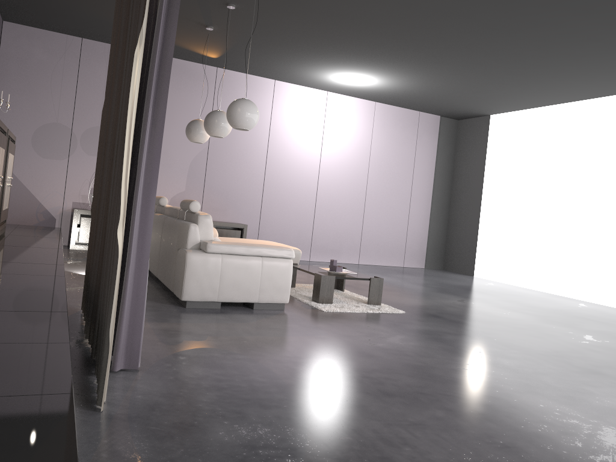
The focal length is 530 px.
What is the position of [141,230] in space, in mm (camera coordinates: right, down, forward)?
(-800, 122, 2563)

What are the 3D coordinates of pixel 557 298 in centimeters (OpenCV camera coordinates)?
(360, 136, 769)

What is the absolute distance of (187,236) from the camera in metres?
4.36

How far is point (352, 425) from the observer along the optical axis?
2.22m

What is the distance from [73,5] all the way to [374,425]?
6066 millimetres

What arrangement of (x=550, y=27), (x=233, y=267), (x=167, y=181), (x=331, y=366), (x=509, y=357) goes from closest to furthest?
(x=331, y=366)
(x=509, y=357)
(x=233, y=267)
(x=550, y=27)
(x=167, y=181)

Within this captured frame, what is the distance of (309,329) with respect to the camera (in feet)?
12.9

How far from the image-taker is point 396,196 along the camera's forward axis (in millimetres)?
10050

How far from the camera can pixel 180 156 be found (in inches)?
327

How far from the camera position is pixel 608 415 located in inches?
107

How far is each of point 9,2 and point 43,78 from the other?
1.22 metres

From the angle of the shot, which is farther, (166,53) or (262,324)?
(262,324)

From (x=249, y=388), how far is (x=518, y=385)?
159 cm

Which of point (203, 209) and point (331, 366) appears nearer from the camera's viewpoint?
point (331, 366)

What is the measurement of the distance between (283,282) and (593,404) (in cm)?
245

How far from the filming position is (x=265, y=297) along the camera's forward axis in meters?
4.47

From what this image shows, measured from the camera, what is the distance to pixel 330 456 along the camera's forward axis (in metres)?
1.91

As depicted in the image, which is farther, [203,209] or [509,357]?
[203,209]

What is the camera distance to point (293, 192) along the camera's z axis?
9.16 meters

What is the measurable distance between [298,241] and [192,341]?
236 inches

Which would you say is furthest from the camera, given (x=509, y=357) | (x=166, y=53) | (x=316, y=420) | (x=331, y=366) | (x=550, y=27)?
(x=550, y=27)

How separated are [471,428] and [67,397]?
1694mm

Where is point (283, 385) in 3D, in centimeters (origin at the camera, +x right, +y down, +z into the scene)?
(-12, 89, 263)
